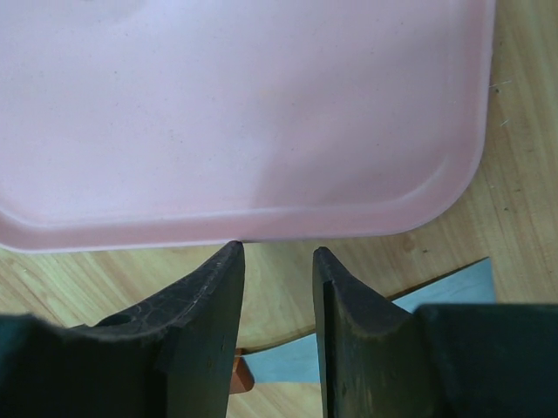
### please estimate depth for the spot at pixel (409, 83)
12.6 centimeters

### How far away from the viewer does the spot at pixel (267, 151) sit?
14.7 centimeters

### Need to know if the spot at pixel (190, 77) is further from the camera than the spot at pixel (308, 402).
no

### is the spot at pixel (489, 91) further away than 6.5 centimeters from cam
yes

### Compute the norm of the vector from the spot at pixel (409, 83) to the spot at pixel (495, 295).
10.2 centimeters

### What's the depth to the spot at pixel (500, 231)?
14.7 centimeters

